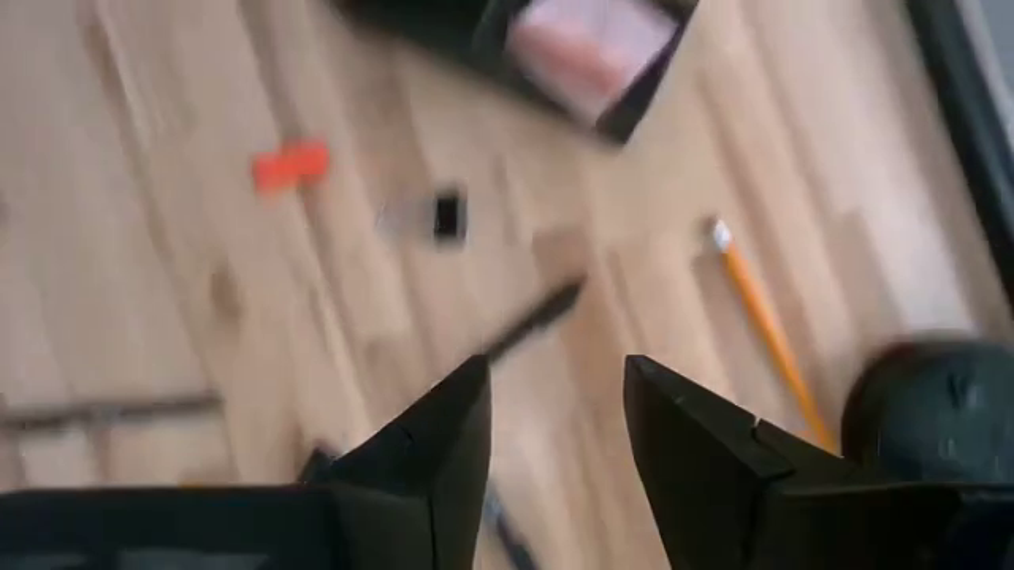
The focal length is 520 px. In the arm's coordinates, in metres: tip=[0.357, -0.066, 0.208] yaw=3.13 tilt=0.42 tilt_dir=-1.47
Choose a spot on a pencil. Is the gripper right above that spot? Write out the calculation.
Pencil: pixel (767, 325)
Spot straight below the gripper: (551, 337)
Offset right in the image ≈ 0.136 m
Offset up in the image ≈ 0.008 m
Image right, in the arm's axes = (cos(yaw), sin(yaw)) = (cos(3.13), sin(3.13)) = (-1.000, 0.012)
Image up, in the arm's axes = (-sin(yaw), cos(yaw)) = (-0.012, -1.000)
Move = offset right × image right + offset up × image up = 0.136 × (-1.000, 0.012) + 0.008 × (-0.012, -1.000) = (-0.136, -0.006) m
New position = tip + move = (0.357, -0.066) + (-0.136, -0.006) = (0.221, -0.072) m
Distance to move = √((-0.136)² + (-0.006)²) = 0.136 m
Lined up (within 0.02 m)? 0.136 ≥ 0.02, so no
